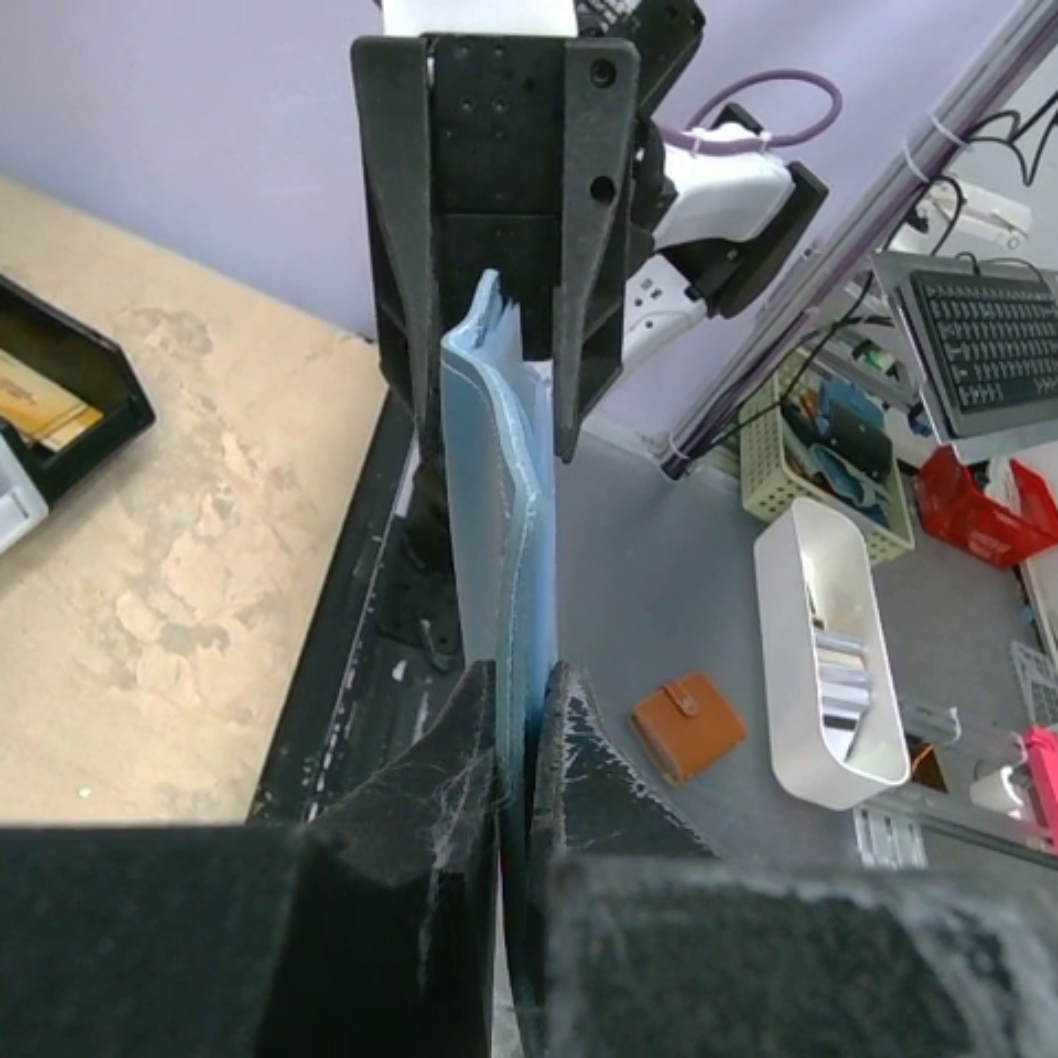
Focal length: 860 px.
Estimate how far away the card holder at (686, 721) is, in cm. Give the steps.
True size ≈ 8.1 cm
Edges: (659, 688), (714, 762)
Size in the image = √((714 − 659)² + (762 − 688)²) = 92 px
Distance = focal length × true size ÷ size in the image = 860 × 8.1 ÷ 92 = 75.7 cm
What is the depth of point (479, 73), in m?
0.25
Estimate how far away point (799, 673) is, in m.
0.84
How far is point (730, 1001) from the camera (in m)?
0.03
